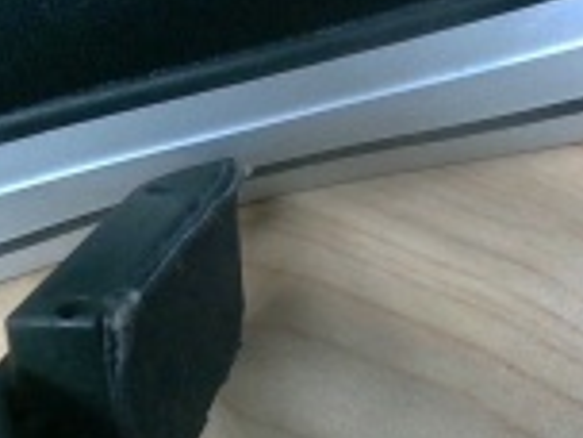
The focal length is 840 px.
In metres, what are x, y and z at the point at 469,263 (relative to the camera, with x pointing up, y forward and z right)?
(-0.006, 0.112, 0.025)

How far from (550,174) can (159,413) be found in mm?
68

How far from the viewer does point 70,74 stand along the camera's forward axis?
0.098m

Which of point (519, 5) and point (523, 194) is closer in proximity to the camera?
point (519, 5)

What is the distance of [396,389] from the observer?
0.107 meters

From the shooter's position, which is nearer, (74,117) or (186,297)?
(186,297)

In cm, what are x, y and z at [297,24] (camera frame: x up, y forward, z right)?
(2.2, 9.4, 0.1)

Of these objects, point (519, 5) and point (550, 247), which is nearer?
point (519, 5)

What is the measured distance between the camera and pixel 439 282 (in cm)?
11.2

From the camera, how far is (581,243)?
110mm

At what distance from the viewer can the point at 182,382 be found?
0.257 ft

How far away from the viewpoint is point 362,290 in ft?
0.374

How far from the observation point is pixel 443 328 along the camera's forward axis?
10.9cm

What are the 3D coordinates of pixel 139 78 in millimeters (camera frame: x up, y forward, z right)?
(16, 98, -17)

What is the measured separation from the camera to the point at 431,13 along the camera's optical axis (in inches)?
3.63

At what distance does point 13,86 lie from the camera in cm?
9.8

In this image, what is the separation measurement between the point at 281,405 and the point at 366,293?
0.72 inches

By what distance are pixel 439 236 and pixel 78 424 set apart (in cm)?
6.0

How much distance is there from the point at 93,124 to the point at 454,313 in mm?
51

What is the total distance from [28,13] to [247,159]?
31 mm

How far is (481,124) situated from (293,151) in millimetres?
25
